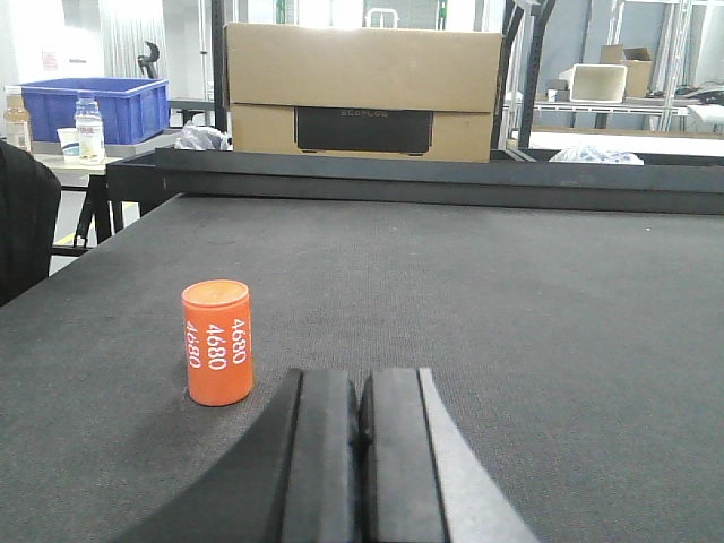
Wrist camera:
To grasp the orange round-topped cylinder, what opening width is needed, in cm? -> 4.2 centimetres
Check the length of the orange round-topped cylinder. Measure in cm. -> 8.6 centimetres
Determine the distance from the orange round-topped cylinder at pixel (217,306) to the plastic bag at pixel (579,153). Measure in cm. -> 157.0 centimetres
